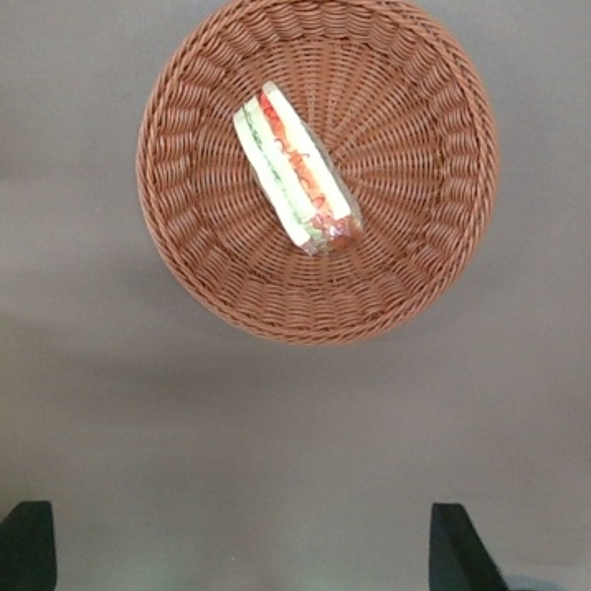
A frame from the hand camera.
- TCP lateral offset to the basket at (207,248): left 64 mm
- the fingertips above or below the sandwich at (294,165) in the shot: below
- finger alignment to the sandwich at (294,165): right 14 mm, up 104 mm
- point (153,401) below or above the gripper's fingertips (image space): above
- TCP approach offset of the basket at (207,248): 420 mm
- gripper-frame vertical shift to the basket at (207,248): up 36 mm
